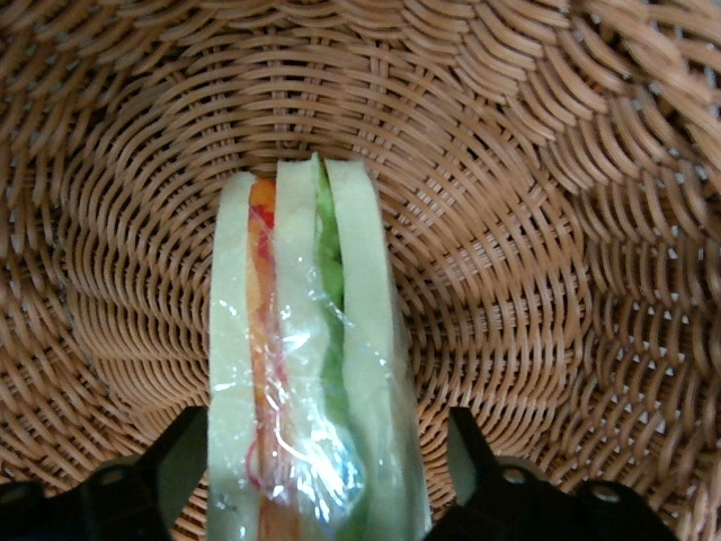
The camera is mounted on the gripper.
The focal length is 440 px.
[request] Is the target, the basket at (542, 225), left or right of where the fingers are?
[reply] right
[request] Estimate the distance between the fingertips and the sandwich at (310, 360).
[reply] approx. 6.4 centimeters
